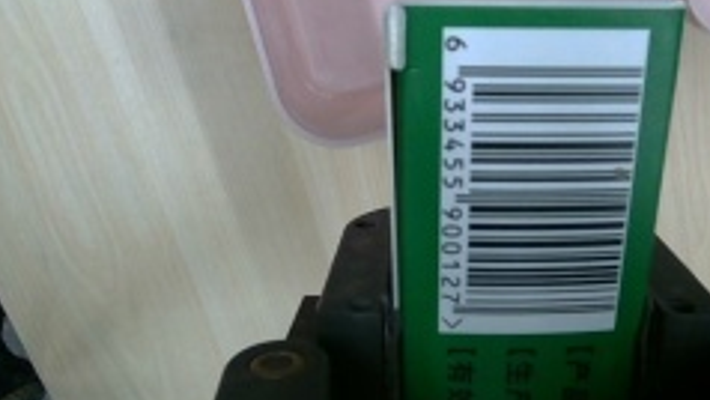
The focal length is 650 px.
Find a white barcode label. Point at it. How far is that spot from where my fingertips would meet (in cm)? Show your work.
Where the fingertips would meet: pixel (485, 258), depth: about 11.2 cm
White barcode label: pixel (544, 85), depth: about 6.8 cm
Forward = object depth - fingertip depth = 6.8 - 11.2 = -4.4 cm
Right of the fingertips: about 0.3 cm
Down from the fingertips: about -2.1 cm
Distance = sqrt(forward^2 + right^2 + down^2) = sqrt((-4.4)^2 + 0.3^2 + (-2.1)^2) = 4.9 cm
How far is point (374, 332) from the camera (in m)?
0.077
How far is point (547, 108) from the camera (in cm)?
6.9
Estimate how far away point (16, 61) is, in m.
0.339
